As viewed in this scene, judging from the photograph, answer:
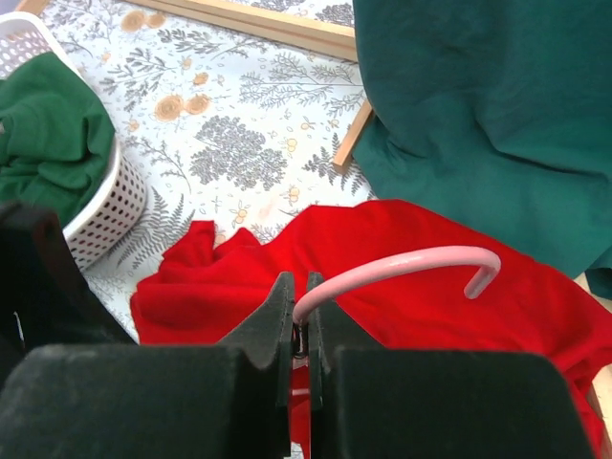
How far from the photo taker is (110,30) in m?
0.55

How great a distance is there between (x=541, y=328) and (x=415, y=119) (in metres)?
0.19

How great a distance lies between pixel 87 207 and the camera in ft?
1.13

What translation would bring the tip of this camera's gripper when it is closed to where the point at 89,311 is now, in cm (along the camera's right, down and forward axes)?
(-10.0, 1.7, 2.5)

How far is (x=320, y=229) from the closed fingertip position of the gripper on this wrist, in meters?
0.17

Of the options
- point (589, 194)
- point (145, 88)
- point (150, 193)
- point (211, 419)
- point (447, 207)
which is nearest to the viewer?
point (211, 419)

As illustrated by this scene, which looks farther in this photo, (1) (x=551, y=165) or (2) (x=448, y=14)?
(1) (x=551, y=165)

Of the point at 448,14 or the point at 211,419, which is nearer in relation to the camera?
the point at 211,419

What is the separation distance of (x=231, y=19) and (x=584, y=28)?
1.284 feet

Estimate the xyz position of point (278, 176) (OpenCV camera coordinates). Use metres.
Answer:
(-0.030, -0.062, 0.409)

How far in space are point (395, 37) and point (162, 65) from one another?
36.4 cm

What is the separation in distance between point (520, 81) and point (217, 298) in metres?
0.26

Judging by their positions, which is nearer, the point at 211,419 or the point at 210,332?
the point at 211,419

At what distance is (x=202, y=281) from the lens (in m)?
0.31

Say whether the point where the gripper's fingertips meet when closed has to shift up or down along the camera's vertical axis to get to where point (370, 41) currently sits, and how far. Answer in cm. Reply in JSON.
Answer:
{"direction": "up", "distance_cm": 15.6}

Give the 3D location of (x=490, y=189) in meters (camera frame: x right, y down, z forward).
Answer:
(0.151, -0.036, 0.307)

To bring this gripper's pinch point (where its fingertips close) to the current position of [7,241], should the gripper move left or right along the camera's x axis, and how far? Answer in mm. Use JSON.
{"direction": "left", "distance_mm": 119}

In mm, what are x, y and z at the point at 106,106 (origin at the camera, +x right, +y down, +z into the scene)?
(-270, -172, 503)

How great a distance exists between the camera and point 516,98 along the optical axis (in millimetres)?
251

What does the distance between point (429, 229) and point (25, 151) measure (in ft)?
1.30

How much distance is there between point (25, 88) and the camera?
0.42 m

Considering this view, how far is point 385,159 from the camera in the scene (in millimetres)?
372

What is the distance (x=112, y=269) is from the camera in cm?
42.2

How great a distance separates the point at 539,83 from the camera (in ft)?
0.78

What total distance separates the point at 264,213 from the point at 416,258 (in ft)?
1.06

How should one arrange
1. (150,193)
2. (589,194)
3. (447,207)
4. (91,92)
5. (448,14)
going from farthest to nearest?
1. (150,193)
2. (91,92)
3. (447,207)
4. (589,194)
5. (448,14)

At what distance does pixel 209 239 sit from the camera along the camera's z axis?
0.39 m
